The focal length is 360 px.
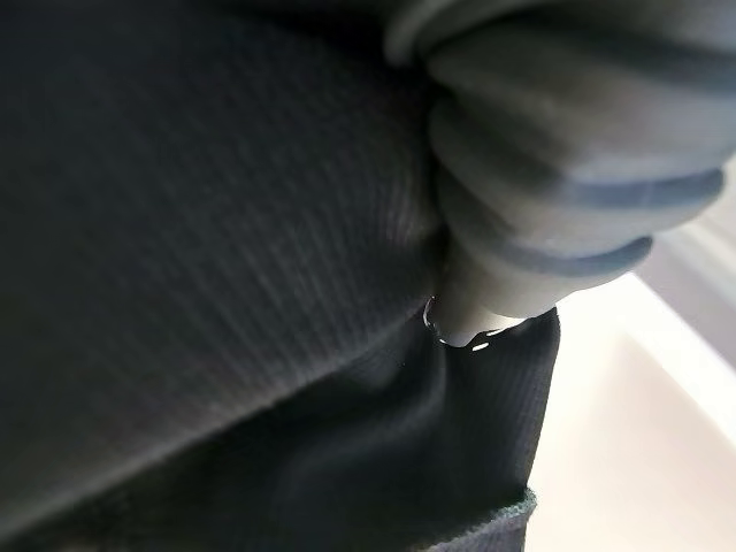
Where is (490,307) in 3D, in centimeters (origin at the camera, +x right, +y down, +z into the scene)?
(2.5, 0.2, 8.0)

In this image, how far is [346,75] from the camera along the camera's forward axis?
2.40 inches

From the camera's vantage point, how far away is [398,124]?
6.6cm

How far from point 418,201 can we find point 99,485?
3.05 inches

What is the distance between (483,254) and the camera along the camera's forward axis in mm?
70

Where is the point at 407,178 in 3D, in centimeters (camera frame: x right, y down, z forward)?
(0.6, -2.3, 6.9)

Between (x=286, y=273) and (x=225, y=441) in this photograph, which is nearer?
(x=286, y=273)

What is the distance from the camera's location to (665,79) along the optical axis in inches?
1.68

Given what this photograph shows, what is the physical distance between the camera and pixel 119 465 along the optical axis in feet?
0.201

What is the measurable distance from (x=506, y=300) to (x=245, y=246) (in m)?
0.053

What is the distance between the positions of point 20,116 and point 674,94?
0.270 feet

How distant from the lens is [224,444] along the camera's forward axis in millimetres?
84

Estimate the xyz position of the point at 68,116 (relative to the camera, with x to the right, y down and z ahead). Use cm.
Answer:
(-4.0, -2.4, 4.7)

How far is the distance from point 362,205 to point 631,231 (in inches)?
1.84

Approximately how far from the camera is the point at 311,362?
2.79 inches

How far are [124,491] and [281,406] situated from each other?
3.5 cm

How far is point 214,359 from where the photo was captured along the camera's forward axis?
0.061 m

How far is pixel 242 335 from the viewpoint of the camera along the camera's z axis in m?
0.062

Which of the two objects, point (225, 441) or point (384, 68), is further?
point (225, 441)

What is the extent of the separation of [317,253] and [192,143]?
0.97 inches
